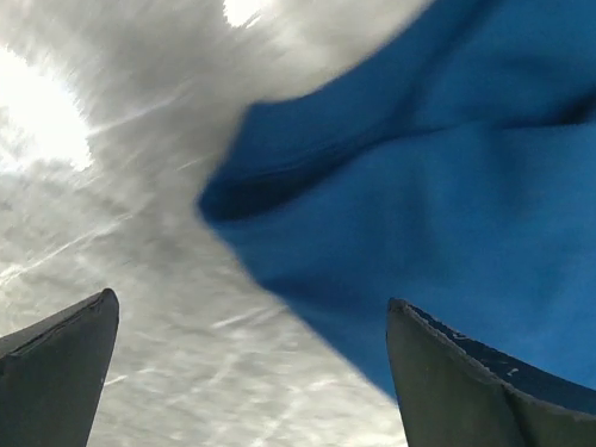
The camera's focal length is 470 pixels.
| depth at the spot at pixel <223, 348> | 0.22 m |
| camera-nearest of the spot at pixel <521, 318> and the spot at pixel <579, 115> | the spot at pixel <579, 115> |
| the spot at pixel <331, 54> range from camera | 0.18 m |
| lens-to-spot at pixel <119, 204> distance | 0.18 m |
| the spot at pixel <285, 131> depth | 0.18 m |
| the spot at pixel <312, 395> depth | 0.24 m |
